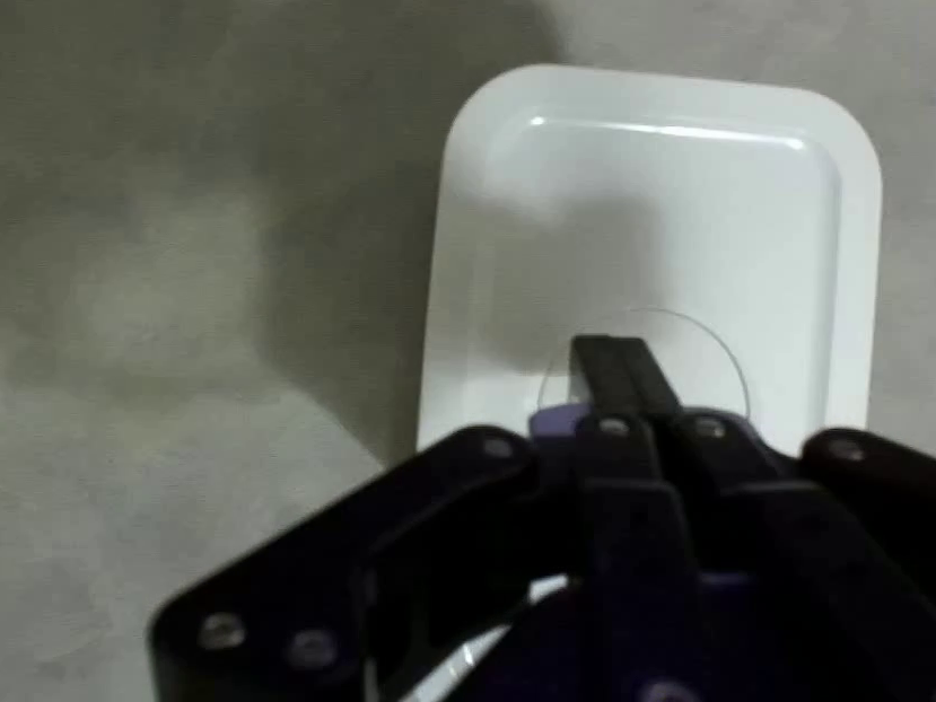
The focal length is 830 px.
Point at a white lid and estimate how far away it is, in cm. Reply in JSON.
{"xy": [738, 218], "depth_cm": 19.5}
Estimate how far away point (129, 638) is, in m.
0.344
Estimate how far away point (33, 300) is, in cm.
33.8
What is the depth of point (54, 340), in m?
0.339
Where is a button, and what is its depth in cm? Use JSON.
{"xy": [705, 376], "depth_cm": 19.6}
